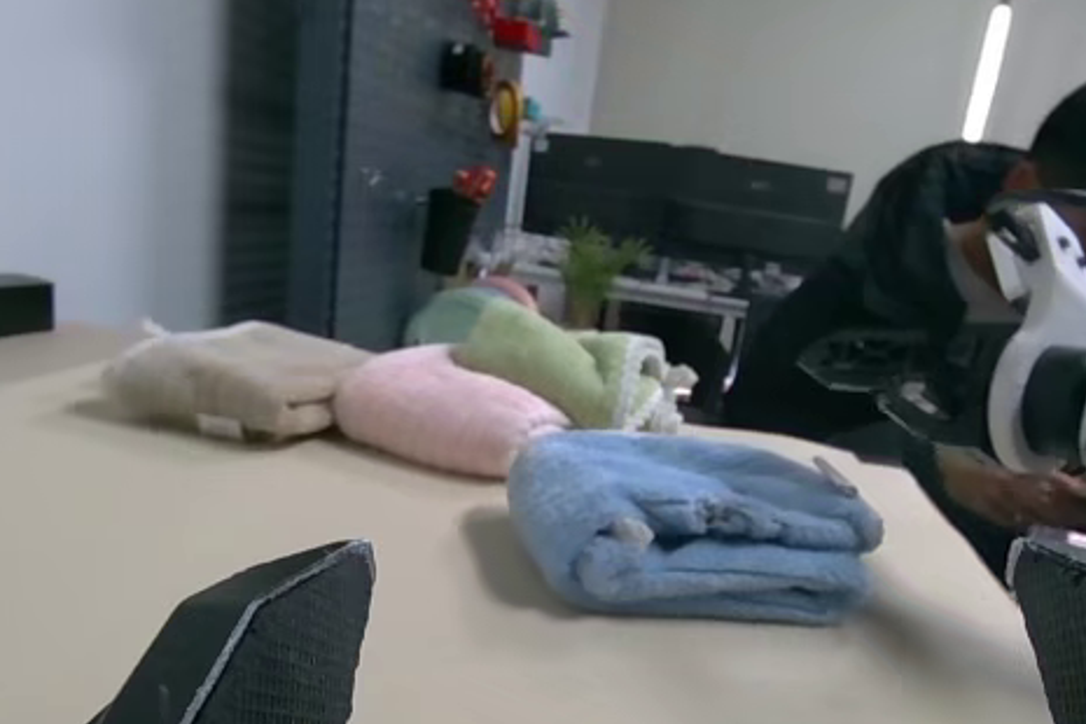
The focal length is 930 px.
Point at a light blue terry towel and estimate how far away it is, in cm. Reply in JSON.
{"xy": [636, 524], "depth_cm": 36.1}
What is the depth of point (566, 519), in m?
0.36
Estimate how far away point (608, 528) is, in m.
0.36
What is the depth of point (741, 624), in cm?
37.5
